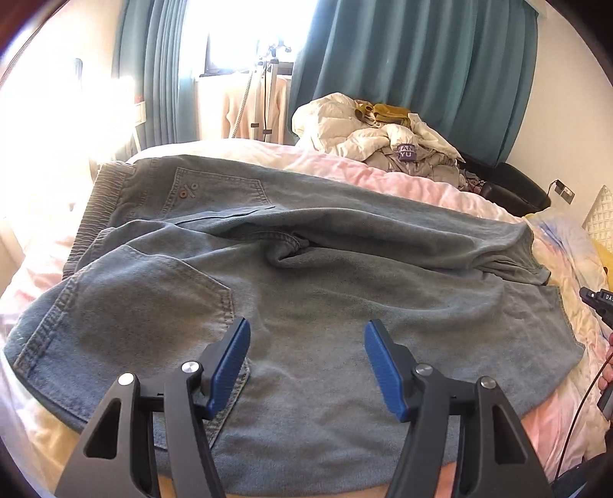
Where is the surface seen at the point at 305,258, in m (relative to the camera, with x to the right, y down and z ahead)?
(-0.001, -0.005, 0.260)

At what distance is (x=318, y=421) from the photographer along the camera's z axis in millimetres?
151

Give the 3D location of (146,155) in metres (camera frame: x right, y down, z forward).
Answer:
(-0.381, -0.256, 0.428)

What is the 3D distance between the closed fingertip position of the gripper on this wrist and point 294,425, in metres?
0.087

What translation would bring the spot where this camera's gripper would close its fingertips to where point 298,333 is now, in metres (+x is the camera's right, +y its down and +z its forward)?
(-0.007, 0.031, 0.080)

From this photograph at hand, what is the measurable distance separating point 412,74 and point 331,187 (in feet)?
4.373

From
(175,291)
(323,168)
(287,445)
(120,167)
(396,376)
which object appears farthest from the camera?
(323,168)

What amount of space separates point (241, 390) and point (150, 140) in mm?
1780

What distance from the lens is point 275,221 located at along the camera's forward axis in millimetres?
252

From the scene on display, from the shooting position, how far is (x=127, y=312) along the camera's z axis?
13.7cm

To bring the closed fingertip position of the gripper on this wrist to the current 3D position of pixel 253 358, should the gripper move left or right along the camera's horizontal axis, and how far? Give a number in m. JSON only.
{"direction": "left", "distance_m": 0.041}

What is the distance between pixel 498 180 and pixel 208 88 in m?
2.164

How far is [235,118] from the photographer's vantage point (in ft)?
3.889

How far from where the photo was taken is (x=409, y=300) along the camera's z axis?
0.254 metres

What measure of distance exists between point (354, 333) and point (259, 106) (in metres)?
1.362

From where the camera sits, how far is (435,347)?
21.3 cm

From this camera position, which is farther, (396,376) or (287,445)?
(287,445)

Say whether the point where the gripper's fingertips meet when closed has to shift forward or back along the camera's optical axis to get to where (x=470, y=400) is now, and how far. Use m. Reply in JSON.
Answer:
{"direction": "back", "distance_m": 0.072}

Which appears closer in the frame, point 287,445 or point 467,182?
point 287,445

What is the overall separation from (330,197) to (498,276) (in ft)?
1.159

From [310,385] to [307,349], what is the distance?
34 mm

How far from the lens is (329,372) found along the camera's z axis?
18.7 centimetres

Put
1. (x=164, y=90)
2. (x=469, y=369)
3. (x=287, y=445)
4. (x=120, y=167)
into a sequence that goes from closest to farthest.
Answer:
(x=287, y=445) → (x=469, y=369) → (x=120, y=167) → (x=164, y=90)

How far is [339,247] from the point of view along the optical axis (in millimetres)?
283

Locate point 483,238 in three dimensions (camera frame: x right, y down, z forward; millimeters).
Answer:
(372, -50, 390)

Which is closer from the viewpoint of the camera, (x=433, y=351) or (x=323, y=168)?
(x=433, y=351)

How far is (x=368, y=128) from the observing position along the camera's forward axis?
0.966 meters
